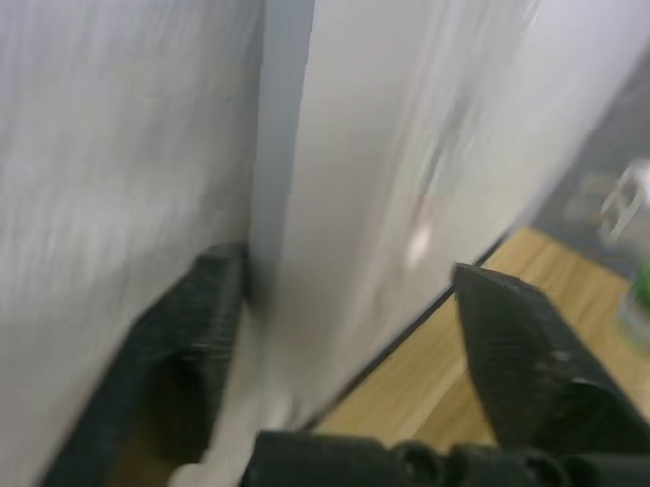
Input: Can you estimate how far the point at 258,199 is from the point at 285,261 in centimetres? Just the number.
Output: 1.5
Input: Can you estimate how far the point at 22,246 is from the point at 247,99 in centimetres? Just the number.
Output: 5.0
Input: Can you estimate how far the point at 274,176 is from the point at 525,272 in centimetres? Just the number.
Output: 35.8
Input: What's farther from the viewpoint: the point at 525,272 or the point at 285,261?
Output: point at 525,272
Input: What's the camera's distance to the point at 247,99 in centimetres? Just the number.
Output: 8.3
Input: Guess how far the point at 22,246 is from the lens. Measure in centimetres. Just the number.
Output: 7.1
